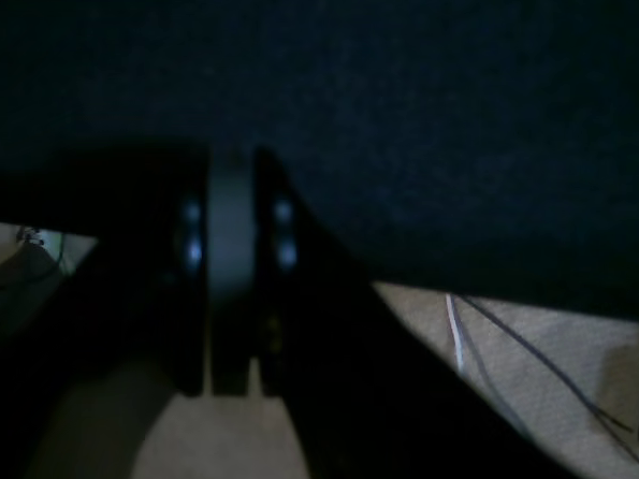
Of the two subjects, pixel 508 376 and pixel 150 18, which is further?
pixel 508 376

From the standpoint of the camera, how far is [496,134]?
0.11m

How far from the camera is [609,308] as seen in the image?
0.11 m

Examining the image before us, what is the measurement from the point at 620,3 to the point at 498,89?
2.1 cm

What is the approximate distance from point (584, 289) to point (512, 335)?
836 millimetres

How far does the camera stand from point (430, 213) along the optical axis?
0.11 metres

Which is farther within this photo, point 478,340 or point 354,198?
point 478,340

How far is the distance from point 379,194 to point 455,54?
28 millimetres

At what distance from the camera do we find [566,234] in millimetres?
109

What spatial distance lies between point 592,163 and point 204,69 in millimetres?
72

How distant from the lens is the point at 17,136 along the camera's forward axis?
0.14m

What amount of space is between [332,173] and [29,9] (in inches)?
3.12

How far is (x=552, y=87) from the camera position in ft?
0.34

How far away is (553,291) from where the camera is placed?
0.370 ft

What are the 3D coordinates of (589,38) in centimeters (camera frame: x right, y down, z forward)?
(4.2, -3.2, 9.9)

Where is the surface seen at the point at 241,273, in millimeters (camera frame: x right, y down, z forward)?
(-14, 6, 98)

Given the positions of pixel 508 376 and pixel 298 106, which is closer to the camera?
pixel 298 106

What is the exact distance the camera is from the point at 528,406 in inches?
36.39

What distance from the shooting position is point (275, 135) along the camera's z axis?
0.12 m

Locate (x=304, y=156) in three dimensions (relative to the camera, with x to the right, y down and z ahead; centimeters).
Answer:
(-0.3, -1.7, 11.7)
